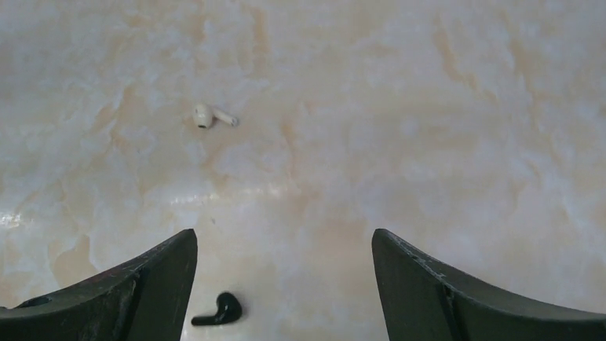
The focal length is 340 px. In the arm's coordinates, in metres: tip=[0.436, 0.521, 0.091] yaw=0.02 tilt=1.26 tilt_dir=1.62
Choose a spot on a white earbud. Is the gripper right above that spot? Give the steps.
White earbud: pixel (204, 114)
Going straight down, the gripper lands at: (293, 264)
Error right in the picture ≈ -0.065 m
Error up in the picture ≈ 0.106 m
Picture right, in the arm's axes = (cos(yaw), sin(yaw)) = (cos(0.02), sin(0.02)) = (1.000, 0.020)
Picture up, in the arm's axes = (-sin(yaw), cos(yaw)) = (-0.020, 1.000)
Move = error right × picture right + error up × picture up = -0.065 × (1.000, 0.020) + 0.106 × (-0.020, 1.000) = (-0.067, 0.105) m
New position = tip + move = (0.436, 0.521) + (-0.067, 0.105) = (0.369, 0.626) m
Distance to move = √((-0.067)² + 0.105²) = 0.125 m
Lined up (within 0.02 m)? 0.125 ≥ 0.02, so no
